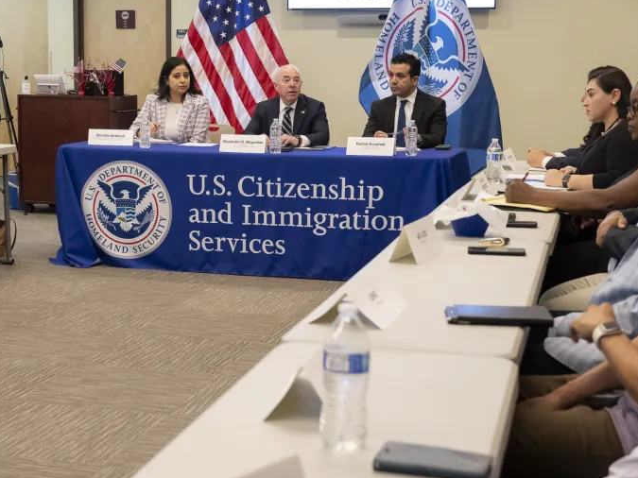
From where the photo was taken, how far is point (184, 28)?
9067 millimetres

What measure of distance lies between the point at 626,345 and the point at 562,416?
0.25 metres

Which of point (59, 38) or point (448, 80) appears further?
point (59, 38)

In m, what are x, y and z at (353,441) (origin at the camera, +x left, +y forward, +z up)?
(-0.05, 1.53, -0.30)

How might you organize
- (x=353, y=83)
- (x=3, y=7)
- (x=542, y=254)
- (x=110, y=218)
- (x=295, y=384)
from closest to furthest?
(x=295, y=384) → (x=542, y=254) → (x=110, y=218) → (x=353, y=83) → (x=3, y=7)

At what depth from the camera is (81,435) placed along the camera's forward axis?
330 cm

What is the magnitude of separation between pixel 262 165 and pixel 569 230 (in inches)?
76.2

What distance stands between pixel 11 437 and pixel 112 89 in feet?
16.9

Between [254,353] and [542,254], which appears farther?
[254,353]

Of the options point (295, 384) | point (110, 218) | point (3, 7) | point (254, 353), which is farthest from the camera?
point (3, 7)

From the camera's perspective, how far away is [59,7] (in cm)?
940

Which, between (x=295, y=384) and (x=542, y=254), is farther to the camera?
(x=542, y=254)

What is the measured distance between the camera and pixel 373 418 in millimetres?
1653

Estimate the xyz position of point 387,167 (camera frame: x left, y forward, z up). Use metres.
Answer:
(-0.36, 5.62, 0.38)

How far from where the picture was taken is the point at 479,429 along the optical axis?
1.61 meters

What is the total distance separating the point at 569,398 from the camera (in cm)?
229

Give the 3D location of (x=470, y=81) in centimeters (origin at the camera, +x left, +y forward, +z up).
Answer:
(-104, 731, 108)

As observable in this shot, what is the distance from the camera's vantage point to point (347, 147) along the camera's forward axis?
595cm

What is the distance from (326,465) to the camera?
1.46 meters

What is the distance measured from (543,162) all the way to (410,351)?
408 cm

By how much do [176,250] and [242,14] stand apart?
2.09 meters

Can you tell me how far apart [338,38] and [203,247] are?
3296 millimetres

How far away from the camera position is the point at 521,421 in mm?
2155
